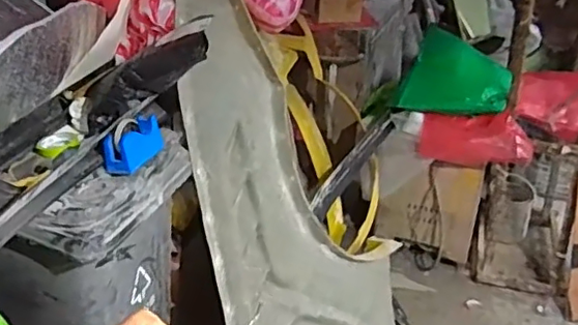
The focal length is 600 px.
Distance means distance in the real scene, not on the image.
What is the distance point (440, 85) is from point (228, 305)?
1.131 m

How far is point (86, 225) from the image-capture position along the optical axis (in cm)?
118.9

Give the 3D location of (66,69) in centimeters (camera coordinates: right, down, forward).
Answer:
(-52.9, -22.0, 135.6)

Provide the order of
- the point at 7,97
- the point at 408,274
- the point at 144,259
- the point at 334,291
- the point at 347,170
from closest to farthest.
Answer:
the point at 7,97, the point at 144,259, the point at 334,291, the point at 347,170, the point at 408,274

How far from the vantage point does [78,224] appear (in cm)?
118.4

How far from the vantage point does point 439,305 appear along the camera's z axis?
231.2cm

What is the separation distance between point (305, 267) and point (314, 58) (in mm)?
975

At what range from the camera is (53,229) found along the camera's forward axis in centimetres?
118.4

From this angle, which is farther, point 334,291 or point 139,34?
point 334,291

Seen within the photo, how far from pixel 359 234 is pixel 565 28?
1136 mm

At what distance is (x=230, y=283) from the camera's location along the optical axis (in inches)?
61.95

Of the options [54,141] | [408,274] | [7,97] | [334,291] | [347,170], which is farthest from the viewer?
[408,274]

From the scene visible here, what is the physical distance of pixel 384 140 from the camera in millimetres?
2300

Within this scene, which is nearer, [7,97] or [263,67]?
[7,97]

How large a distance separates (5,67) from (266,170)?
740 mm

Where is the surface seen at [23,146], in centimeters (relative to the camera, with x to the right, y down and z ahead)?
(-59.5, -3.6, 128.0)

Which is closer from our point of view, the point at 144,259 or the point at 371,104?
the point at 144,259

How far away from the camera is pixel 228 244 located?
5.151 ft

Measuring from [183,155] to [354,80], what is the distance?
1.127 meters

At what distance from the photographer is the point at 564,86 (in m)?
2.400

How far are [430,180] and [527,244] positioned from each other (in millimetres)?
746

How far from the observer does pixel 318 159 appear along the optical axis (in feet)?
7.142

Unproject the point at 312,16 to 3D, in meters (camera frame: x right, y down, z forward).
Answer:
(0.086, -0.582, 2.343)
